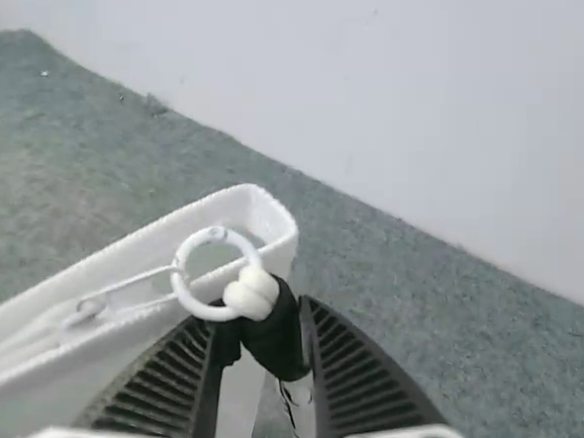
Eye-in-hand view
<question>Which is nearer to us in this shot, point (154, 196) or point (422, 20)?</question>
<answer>point (422, 20)</answer>
